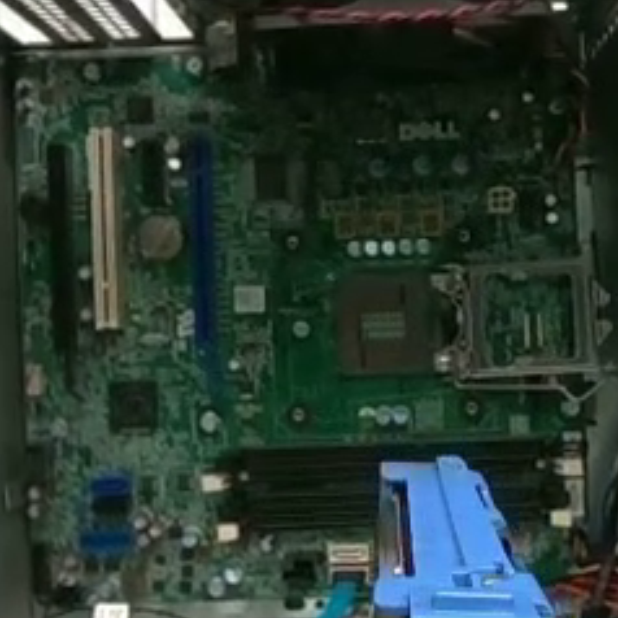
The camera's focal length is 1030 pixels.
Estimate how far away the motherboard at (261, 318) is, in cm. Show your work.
Real span ≈ 24.6 cm
Edges: (24, 326), (598, 309)
Apparent span = sqrt((598 - 24)^2 + (326 - 309)^2) = 574 px
Distance = focal length * real span / apparent span = 1030 * 24.6 / 574 = 44.1 cm
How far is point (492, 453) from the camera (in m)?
0.440
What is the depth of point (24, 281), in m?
0.446
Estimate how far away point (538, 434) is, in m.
0.444
